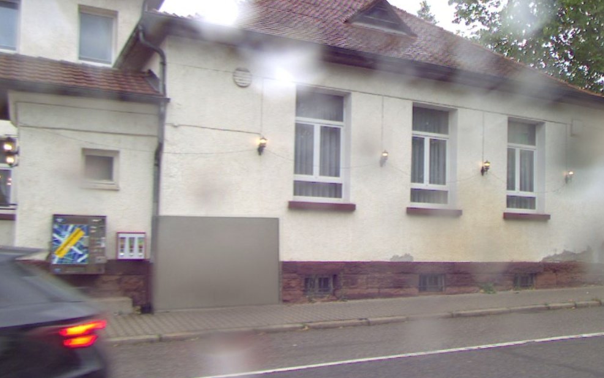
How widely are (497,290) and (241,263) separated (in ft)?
21.4

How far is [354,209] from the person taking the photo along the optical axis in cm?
1346

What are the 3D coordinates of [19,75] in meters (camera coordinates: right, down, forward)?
(-4.89, -1.88, 10.77)

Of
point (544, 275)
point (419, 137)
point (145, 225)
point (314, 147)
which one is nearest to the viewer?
point (145, 225)

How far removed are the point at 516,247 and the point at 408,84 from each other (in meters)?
5.09

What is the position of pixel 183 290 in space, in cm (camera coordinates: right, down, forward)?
(-217, 179, 1114)

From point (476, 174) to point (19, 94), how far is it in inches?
406

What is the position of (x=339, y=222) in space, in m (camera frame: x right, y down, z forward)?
(0.83, 0.72, 13.31)

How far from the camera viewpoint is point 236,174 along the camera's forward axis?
1235cm

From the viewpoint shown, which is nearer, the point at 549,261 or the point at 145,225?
the point at 145,225

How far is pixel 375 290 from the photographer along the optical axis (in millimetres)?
13533

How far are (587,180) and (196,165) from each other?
1124 cm

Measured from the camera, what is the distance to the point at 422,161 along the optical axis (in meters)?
14.7

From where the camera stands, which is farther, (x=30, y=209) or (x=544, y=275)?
(x=544, y=275)

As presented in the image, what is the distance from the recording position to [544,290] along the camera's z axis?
14.4 m

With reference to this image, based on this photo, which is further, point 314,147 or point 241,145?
point 314,147

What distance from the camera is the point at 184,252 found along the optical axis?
11.2 metres

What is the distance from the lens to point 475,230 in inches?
589

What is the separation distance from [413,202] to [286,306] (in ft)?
14.7

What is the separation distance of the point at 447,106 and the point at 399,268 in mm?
4149

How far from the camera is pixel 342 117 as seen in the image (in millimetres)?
13744

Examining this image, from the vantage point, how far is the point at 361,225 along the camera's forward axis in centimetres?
1355

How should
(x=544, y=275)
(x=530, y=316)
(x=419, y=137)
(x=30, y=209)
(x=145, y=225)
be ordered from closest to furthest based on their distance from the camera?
1. (x=530, y=316)
2. (x=30, y=209)
3. (x=145, y=225)
4. (x=419, y=137)
5. (x=544, y=275)
